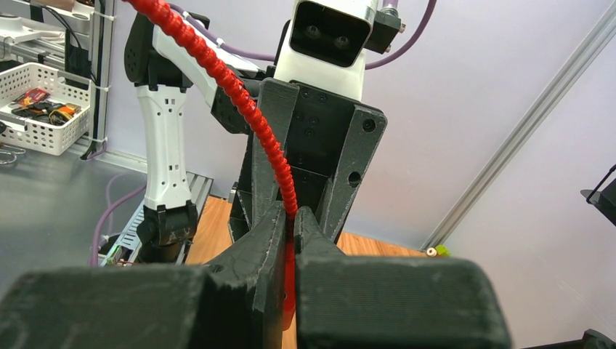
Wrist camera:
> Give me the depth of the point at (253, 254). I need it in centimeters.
The camera is 8.4 centimeters from the point at (253, 254).
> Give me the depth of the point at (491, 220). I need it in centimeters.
The camera is 84.3 centimeters from the point at (491, 220).
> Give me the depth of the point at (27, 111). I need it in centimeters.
The camera is 78.0 centimeters from the point at (27, 111).
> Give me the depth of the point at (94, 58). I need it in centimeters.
The camera is 66.5 centimeters from the point at (94, 58).
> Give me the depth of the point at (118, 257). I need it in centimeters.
The camera is 56.6 centimeters from the point at (118, 257).
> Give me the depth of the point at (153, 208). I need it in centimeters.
The camera is 49.8 centimeters from the point at (153, 208).
